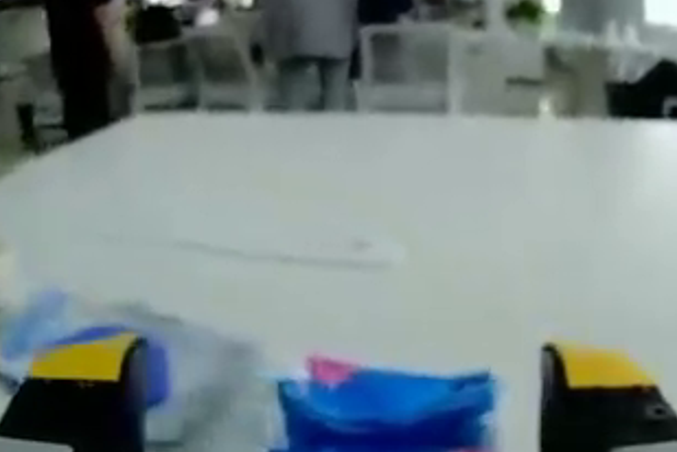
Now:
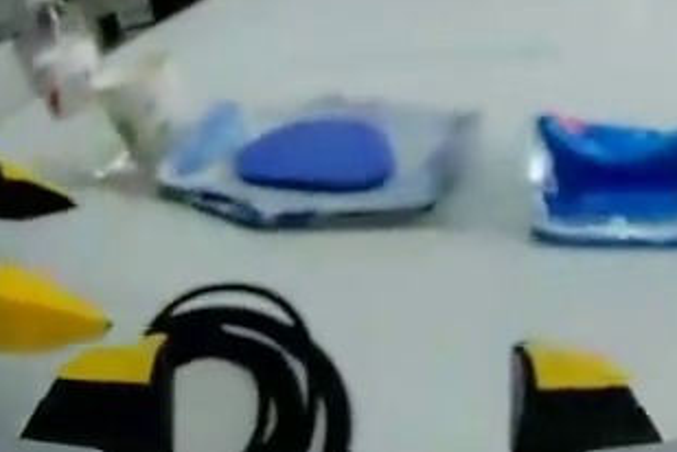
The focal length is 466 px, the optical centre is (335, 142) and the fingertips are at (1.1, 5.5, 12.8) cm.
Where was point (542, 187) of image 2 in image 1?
[271, 444]
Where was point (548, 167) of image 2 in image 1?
[281, 425]
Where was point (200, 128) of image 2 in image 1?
[28, 314]
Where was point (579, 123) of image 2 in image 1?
[343, 368]
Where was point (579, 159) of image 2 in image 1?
[311, 421]
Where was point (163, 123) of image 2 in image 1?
out of view
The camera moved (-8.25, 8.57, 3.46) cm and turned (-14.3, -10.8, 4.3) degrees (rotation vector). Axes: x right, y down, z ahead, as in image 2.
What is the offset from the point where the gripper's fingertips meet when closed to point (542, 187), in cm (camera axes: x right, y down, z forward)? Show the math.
Same point in image 1: (271, 444)
Lens distortion: too large to triangulate
Depth ≈ 21.6 cm
Right of the camera ≈ 10.4 cm
Down from the camera ≈ 2.3 cm
From the fingertips = (right, down, depth) - fingertips = (10.4, 2.3, 21.6) - (1.1, 5.5, 12.8) = (9.3, -3.2, 8.8) cm
Would the fingertips close on that exact spot? no
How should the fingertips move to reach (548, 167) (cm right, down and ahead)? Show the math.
Same point in image 1: (281, 425)
Lens distortion: too large to triangulate
Depth ≈ 22.2 cm
Right of the camera ≈ 11.0 cm
Down from the camera ≈ 1.3 cm
From the fingertips = (right, down, depth) - fingertips = (11.0, 1.3, 22.2) - (1.1, 5.5, 12.8) = (9.9, -4.2, 9.4) cm
Would the fingertips close on that exact spot? no
